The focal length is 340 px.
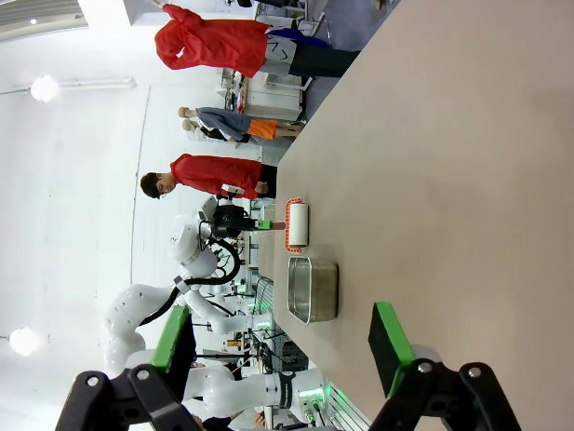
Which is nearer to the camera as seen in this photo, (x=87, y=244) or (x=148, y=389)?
(x=148, y=389)

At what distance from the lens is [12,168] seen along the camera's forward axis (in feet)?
12.263

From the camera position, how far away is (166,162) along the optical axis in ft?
15.480

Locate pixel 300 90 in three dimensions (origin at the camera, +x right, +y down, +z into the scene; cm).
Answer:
(16.5, -159.2, 410.5)

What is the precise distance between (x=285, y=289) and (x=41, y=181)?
4.585 meters

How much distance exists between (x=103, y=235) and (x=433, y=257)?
468.9cm

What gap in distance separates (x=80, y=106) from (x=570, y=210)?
18.196ft

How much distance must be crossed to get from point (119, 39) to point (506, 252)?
16.633 ft

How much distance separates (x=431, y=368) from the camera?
0.303 feet

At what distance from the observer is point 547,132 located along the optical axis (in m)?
0.193

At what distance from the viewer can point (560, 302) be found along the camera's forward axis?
6.84 inches

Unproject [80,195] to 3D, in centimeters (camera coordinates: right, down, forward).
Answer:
(-289.6, -29.1, 411.4)

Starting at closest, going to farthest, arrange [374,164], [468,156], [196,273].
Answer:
[468,156]
[374,164]
[196,273]

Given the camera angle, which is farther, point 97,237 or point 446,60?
point 97,237

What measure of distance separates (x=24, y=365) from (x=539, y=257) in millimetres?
5474

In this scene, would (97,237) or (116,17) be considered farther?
(97,237)

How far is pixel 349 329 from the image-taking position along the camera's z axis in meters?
0.537

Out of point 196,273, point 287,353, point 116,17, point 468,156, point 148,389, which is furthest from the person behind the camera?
point 116,17

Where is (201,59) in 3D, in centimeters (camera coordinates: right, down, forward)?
(-61.5, -112.8, 219.9)

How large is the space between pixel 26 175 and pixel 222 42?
377.3 cm

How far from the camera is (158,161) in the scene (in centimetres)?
467.9

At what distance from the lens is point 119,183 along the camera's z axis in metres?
4.378

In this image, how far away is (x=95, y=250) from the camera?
409.4cm
